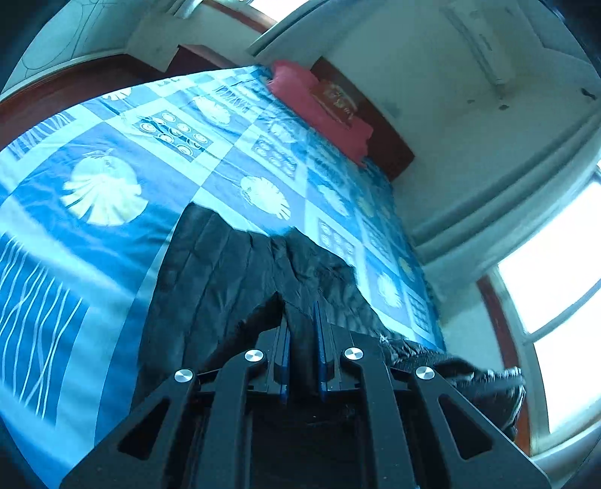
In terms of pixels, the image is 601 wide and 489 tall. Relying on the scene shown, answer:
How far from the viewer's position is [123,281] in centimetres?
20.1

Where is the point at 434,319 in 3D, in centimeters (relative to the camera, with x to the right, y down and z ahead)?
(61.6, 32.3, 92.2)

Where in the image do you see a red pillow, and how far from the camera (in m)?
(319, 111), 1.183 m

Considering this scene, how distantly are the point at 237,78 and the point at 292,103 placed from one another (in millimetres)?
365

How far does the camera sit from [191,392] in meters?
0.06

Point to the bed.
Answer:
(112, 149)

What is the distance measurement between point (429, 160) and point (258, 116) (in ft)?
4.82

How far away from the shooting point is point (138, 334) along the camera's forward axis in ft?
0.62

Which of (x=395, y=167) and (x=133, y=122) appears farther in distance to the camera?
(x=395, y=167)

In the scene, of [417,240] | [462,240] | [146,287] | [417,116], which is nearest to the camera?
[146,287]

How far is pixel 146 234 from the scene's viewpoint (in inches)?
9.78

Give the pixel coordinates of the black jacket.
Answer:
(225, 271)

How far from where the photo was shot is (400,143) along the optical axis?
5.383 feet

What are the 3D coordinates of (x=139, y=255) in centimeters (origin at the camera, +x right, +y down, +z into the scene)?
(-20.0, 0.5, 23.0)

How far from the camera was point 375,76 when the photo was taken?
1.31m

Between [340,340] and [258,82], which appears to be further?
[258,82]

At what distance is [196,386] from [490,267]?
112.0 cm

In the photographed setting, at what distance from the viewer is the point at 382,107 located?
4.885 feet

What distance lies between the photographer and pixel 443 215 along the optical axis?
107.6 centimetres

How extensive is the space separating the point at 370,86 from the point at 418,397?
191.6cm
